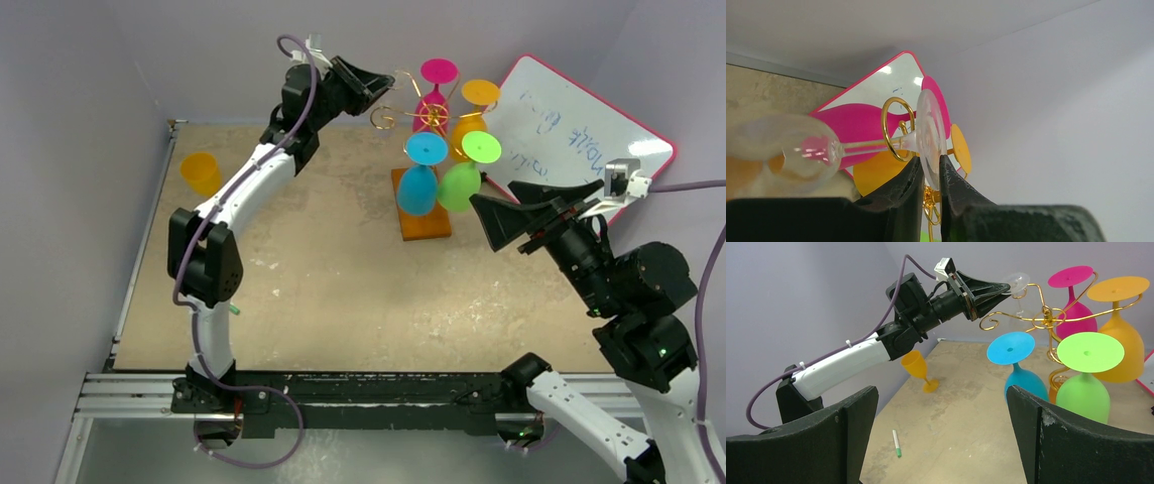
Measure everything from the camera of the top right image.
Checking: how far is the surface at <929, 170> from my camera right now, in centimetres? 13.3
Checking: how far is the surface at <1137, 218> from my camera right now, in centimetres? 62.9
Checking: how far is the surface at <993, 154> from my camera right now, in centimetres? 70.7
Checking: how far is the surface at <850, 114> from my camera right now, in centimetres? 26.0
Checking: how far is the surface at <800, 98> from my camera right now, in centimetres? 48.4
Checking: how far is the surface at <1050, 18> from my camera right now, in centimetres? 63.2
